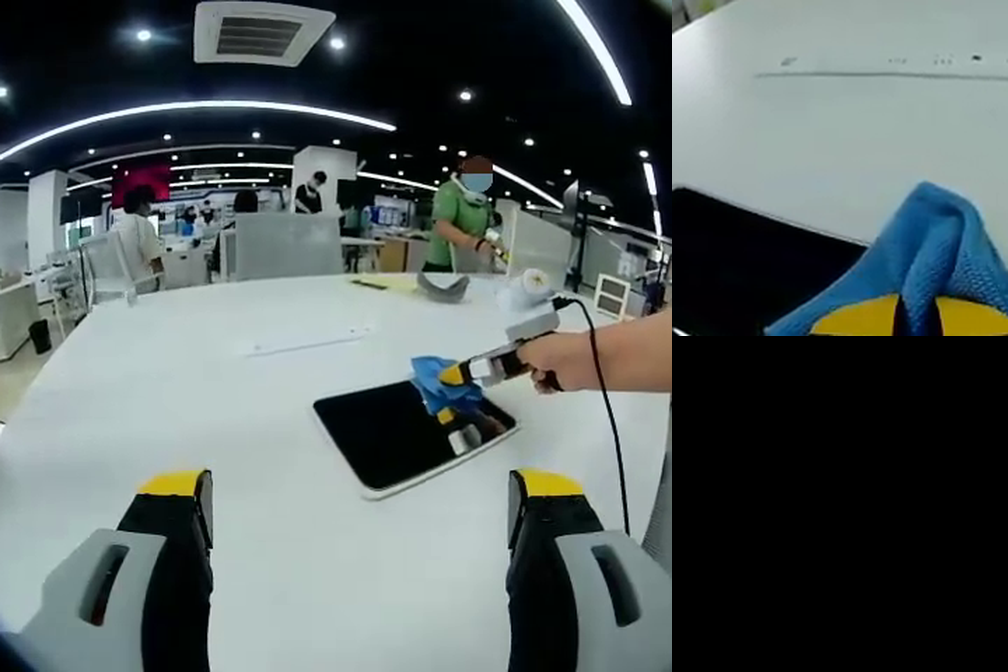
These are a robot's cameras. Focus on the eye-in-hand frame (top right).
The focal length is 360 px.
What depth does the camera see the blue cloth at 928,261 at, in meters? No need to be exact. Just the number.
0.12
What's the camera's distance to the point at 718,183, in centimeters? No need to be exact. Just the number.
24
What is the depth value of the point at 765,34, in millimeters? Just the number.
498
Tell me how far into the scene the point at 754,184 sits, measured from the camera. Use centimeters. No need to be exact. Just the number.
23
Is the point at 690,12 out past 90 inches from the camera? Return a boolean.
True
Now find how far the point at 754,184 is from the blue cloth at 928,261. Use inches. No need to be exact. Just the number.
6
